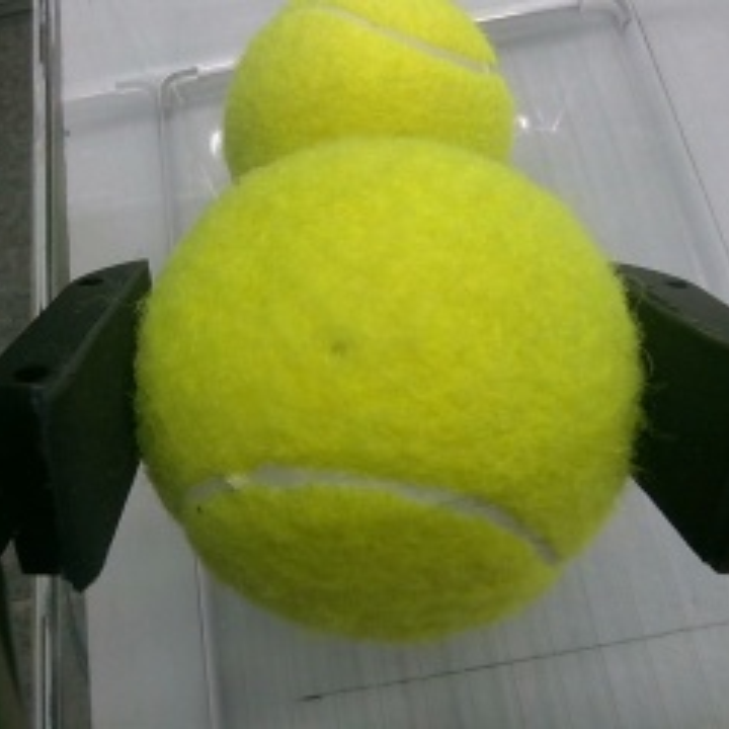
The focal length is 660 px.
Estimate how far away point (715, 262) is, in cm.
17.5
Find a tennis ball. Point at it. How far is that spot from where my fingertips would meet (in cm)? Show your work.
Where the fingertips would meet: at (360, 336), depth ≈ 10.8 cm
Tennis ball: at (387, 366), depth ≈ 5.8 cm
Ahead = object depth − fingertip depth = 5.8 − 10.8 = -5.0 cm
Right of the fingertips ≈ 0.0 cm
Down from the fingertips ≈ 0.5 cm
Straight-line distance = √(ahead² + right² + down²) = √((-5.0)² + 0.0² + 0.5²) = 5.0 cm
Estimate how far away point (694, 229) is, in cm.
17.9
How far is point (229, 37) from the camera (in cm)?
20.8
